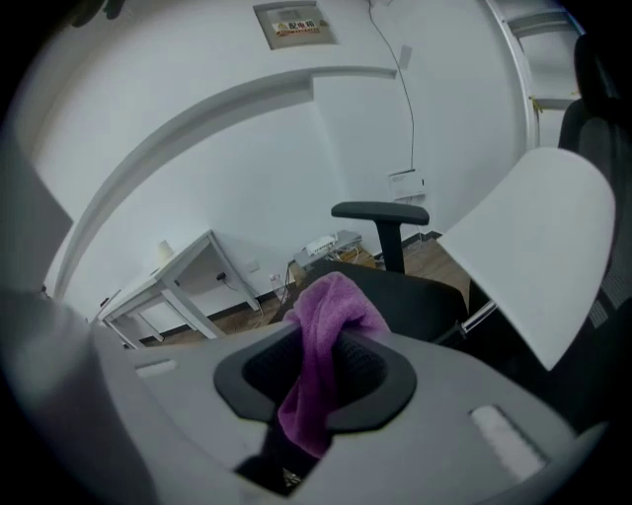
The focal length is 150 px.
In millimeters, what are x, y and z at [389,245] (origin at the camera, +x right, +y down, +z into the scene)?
(188, -9, 377)

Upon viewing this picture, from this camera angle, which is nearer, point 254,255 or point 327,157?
point 327,157

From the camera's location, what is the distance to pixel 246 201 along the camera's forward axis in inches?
35.02

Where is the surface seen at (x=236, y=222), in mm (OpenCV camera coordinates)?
(-552, -176, 921)

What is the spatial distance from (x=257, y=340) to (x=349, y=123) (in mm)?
1144

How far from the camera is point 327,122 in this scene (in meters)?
0.784

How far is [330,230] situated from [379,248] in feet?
1.601

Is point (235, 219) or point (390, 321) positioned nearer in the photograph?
point (390, 321)

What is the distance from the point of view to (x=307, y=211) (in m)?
1.027

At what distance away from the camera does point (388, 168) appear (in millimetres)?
938

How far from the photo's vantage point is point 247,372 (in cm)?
5.1

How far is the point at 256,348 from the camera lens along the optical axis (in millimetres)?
64

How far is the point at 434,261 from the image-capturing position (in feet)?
3.251

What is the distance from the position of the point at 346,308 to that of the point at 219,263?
119.9 cm

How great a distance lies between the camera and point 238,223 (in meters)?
0.928

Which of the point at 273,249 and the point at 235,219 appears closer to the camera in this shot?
the point at 235,219

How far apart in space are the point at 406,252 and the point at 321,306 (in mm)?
1313

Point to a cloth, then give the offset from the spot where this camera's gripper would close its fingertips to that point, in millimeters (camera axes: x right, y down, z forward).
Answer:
(327, 318), offset (12, -8, -15)
